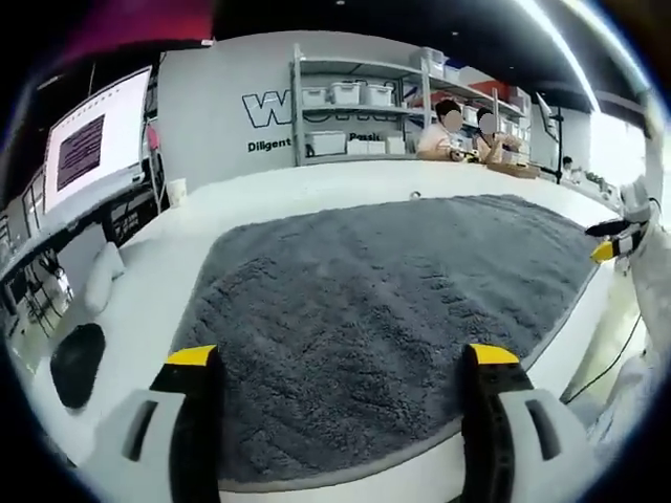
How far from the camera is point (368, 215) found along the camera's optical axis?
335 millimetres

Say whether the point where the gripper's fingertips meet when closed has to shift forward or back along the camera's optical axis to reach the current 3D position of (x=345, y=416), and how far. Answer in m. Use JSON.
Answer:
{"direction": "back", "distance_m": 0.038}

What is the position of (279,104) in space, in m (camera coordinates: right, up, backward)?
(-0.739, 1.798, -2.211)

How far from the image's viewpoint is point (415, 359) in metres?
0.114

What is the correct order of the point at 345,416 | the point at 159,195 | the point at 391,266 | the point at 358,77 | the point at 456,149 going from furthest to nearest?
the point at 358,77, the point at 159,195, the point at 456,149, the point at 391,266, the point at 345,416

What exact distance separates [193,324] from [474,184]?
728 mm

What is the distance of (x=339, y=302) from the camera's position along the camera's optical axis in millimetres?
166

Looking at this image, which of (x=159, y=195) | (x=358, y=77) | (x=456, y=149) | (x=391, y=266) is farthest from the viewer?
(x=358, y=77)

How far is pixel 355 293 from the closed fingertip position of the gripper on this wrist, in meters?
0.054

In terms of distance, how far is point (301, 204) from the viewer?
41.5 cm

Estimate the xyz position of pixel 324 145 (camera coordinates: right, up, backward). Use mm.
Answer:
(-169, 1177, -2266)

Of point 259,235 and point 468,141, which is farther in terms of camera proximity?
point 468,141

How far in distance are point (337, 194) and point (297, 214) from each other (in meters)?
0.141

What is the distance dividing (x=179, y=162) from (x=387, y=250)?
9.390 feet

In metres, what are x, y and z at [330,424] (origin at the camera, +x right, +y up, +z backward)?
(-0.004, -0.083, -0.082)

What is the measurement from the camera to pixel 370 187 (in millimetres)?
525

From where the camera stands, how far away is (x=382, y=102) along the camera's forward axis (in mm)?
1993

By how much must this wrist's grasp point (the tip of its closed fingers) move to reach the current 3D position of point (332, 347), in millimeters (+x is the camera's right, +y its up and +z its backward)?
(-2, -9, -4)

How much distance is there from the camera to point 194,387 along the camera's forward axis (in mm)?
62

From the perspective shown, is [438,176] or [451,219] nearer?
[451,219]

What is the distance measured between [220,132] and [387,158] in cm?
208.8

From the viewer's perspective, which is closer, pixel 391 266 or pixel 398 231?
pixel 391 266

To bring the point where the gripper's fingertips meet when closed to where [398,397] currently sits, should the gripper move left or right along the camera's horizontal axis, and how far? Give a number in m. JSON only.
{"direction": "right", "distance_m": 0.033}

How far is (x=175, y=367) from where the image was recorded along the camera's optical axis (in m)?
0.071

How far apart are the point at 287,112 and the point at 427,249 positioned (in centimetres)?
277.5

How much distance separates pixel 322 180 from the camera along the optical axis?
64.0cm

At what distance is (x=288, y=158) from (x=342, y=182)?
229.5cm
